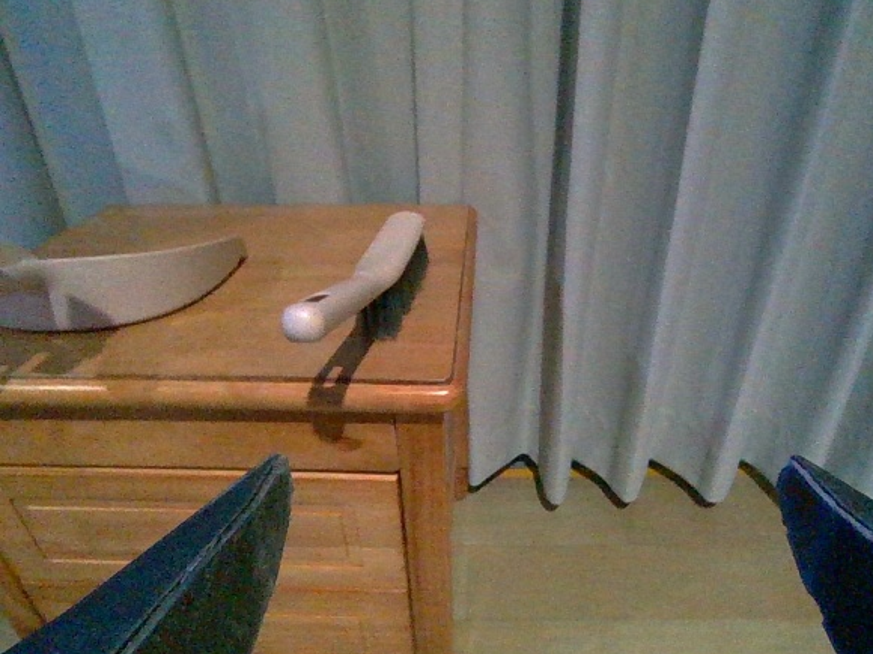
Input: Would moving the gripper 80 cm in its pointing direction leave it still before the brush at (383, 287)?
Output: no
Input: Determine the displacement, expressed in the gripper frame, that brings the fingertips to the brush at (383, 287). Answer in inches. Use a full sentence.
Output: It's 3.3 in to the left, 4.8 in down and 13.4 in forward in the gripper's frame.
